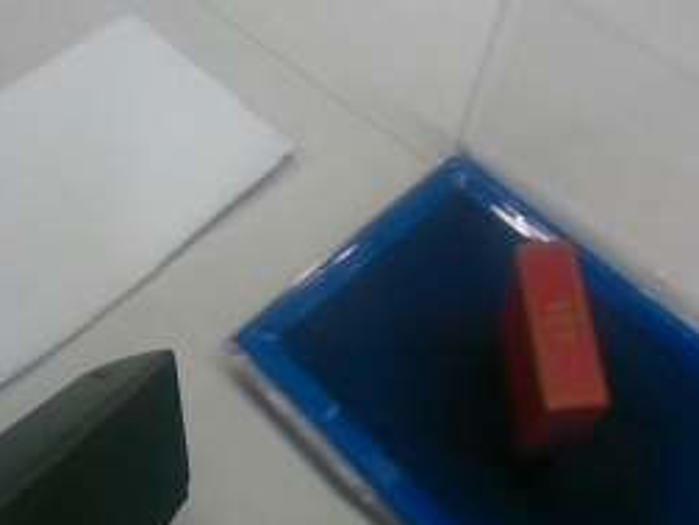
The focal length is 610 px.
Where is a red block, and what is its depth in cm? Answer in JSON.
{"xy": [553, 345], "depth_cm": 10.3}
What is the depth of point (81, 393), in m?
0.076
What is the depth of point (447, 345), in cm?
15.0
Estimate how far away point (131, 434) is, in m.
0.076
